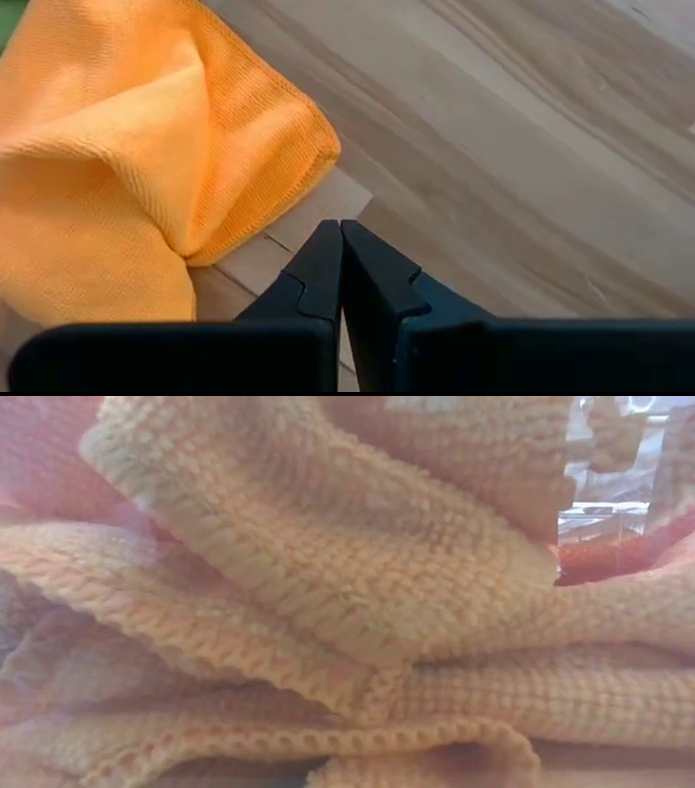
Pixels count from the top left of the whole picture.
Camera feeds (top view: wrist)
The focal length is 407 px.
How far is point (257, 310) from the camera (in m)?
0.062
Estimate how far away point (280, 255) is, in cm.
24.2
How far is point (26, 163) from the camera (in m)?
0.155
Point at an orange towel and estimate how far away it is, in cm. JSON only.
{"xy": [136, 180], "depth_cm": 16.8}
